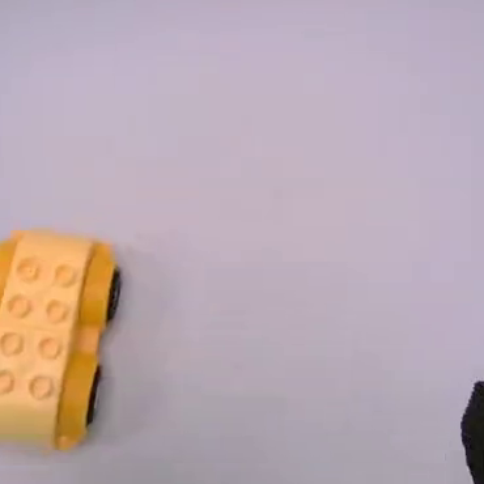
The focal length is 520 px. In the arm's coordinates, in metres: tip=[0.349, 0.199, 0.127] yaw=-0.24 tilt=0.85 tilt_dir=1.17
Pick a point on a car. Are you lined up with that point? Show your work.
Car: pixel (41, 342)
Where the gripper would land if lowered vertically: (166, 427)
Gap right in the picture ~ -0.056 m
Gap up in the picture ~ 0.033 m
Picture right, in the arm's axes = (cos(yaw), sin(yaw)) = (cos(-0.24), sin(-0.24)) = (0.971, -0.238)
Picture up, in the arm's axes = (-sin(yaw), cos(yaw)) = (0.238, 0.971)
Move = gap right * picture right + gap up * picture up = -0.056 * (0.971, -0.238) + 0.033 * (0.238, 0.971) = (-0.047, 0.045) m
New position = tip + move = (0.349, 0.199) + (-0.047, 0.045) = (0.302, 0.244) m
Distance to move = sqrt((-0.047)**2 + 0.045**2) = 0.065 m
Lined up (within 0.02 m)? 0.065 >= 0.02, so no
